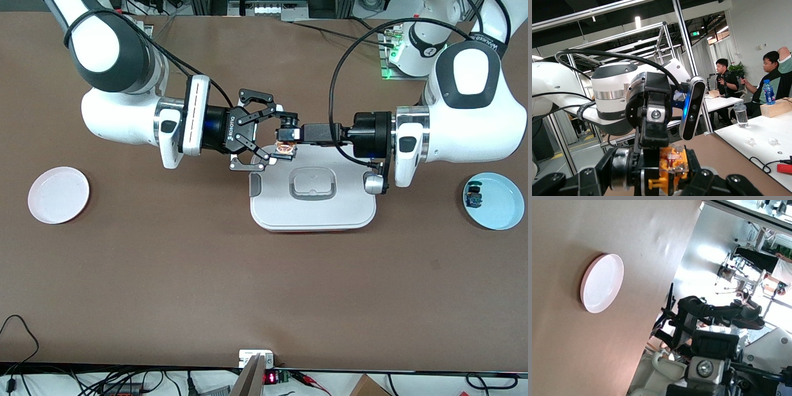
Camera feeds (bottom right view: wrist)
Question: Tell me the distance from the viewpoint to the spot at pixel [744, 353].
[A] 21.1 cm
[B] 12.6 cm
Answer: [A]

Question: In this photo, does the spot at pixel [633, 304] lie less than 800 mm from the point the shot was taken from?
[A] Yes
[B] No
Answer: [B]

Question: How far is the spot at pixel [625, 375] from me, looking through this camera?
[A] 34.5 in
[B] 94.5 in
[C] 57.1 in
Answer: [C]

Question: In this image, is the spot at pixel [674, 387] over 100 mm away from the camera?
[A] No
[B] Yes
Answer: [B]

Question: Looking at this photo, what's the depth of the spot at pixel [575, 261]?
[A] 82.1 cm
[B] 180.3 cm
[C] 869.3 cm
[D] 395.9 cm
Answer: [A]

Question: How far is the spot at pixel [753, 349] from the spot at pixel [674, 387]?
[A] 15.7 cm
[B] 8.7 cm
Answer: [B]

